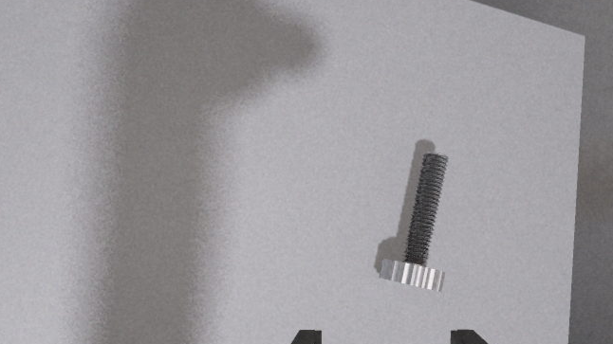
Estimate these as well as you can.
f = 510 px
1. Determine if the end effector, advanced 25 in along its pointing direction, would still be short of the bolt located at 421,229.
no
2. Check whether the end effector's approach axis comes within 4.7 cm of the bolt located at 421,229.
no
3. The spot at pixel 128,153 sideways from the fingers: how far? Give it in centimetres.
14.3 cm left, more or less.
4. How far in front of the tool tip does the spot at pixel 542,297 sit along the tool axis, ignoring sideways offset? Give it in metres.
About 0.346 m, forward only.
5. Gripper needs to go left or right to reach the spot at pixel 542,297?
Right.
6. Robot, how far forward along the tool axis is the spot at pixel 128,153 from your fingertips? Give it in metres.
Looks like 0.225 m.
